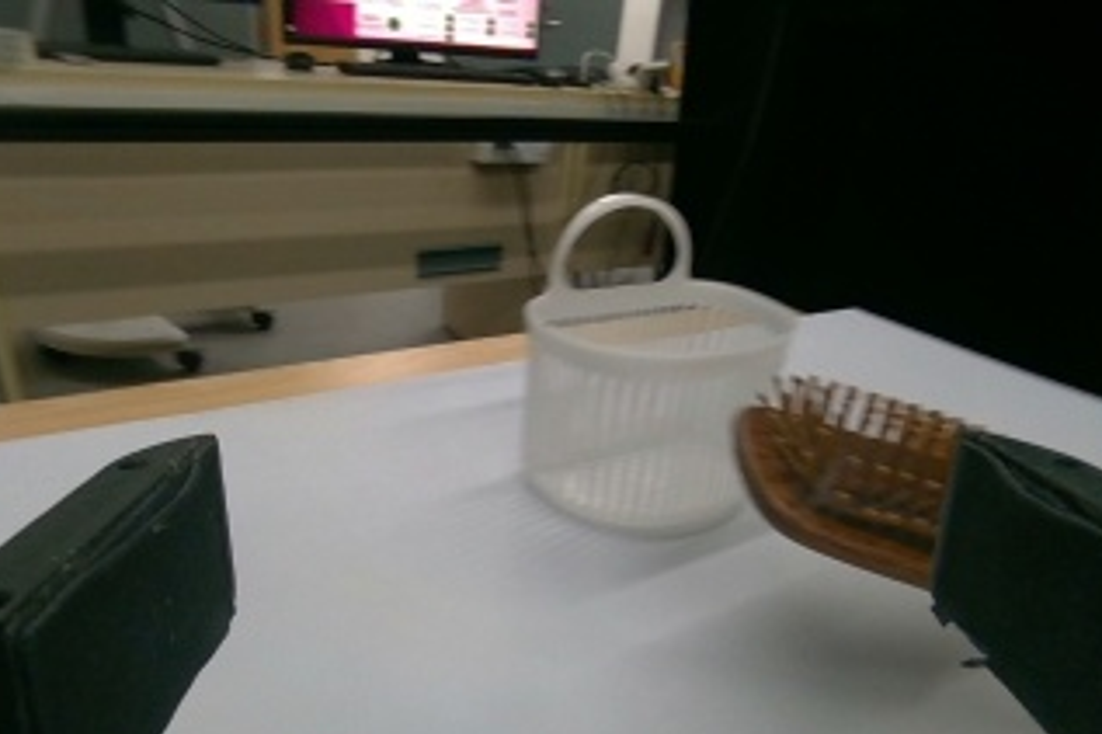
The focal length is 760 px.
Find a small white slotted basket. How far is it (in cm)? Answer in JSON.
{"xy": [658, 356], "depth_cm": 31.2}
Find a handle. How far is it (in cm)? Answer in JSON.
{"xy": [613, 203], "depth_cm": 37.0}
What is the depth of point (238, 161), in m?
1.350
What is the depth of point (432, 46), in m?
1.723
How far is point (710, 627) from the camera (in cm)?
30.4
